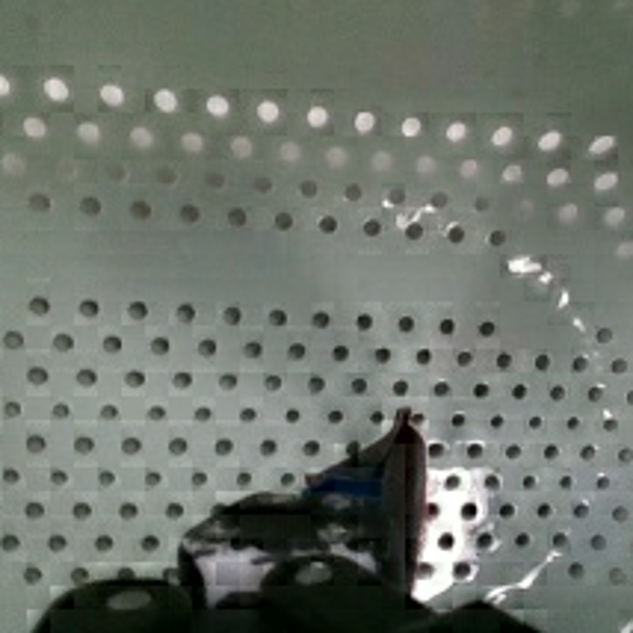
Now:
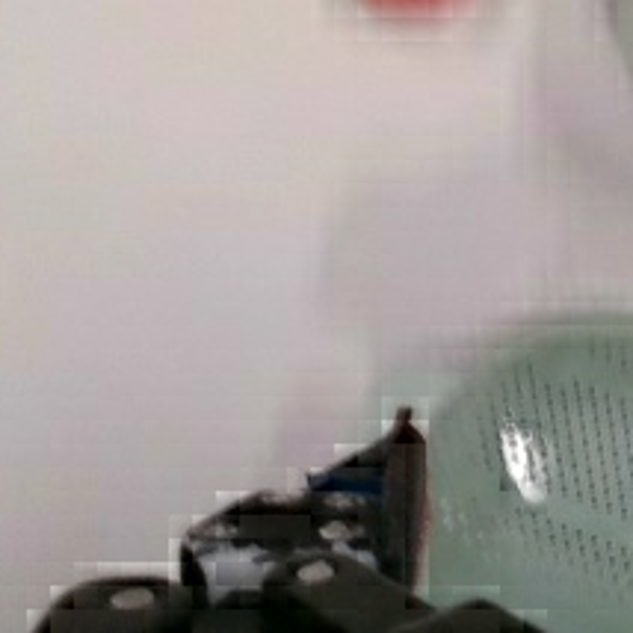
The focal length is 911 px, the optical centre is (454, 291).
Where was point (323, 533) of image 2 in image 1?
on the gripper
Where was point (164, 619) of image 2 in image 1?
on the gripper
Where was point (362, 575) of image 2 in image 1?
on the gripper
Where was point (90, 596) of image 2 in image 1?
on the gripper
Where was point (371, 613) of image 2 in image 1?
on the gripper
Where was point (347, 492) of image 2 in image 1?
on the gripper
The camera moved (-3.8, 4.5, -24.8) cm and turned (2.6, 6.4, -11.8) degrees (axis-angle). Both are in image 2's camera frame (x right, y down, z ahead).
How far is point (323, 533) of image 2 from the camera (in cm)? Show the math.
In image 1: it moves with the camera, so can't triangulate
Depth by eye ≈ 11.7 cm
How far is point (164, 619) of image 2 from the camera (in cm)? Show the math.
In image 1: it moves with the camera, so can't triangulate
Depth by eye ≈ 9.3 cm
